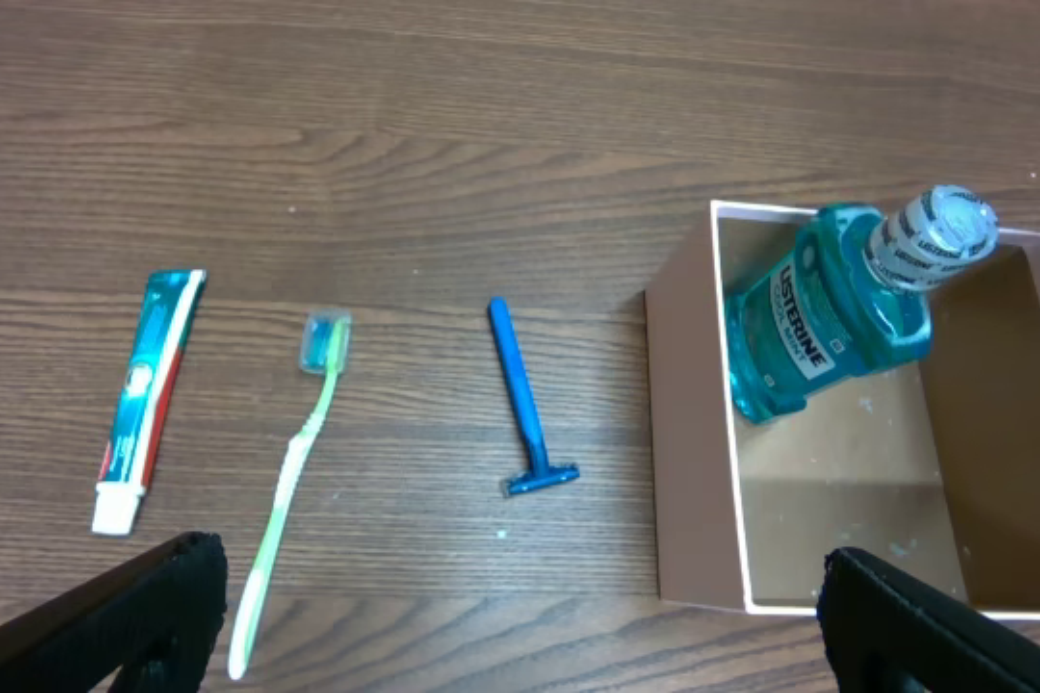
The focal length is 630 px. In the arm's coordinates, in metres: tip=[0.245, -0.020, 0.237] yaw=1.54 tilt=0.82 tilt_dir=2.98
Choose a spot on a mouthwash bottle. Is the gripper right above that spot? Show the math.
Mouthwash bottle: at (829, 324)
Spot straight below the gripper: (451, 578)
Offset right in the image ≈ 0.149 m
Offset up in the image ≈ 0.102 m
Image right, in the arm's axes = (cos(yaw), sin(yaw)) = (cos(1.54), sin(1.54)) = (0.031, 1.000)
Image up, in the arm's axes = (-sin(yaw), cos(yaw)) = (-1.000, 0.031)
Move = offset right × image right + offset up × image up = 0.149 × (0.031, 1.000) + 0.102 × (-1.000, 0.031) = (-0.097, 0.152) m
Goal = tip + move = (0.245, -0.020) + (-0.097, 0.152) = (0.148, 0.132) m
Distance to move = √((-0.097)² + 0.152²) = 0.180 m
Lined up (within 0.02 m)? 0.180 ≥ 0.02, so no
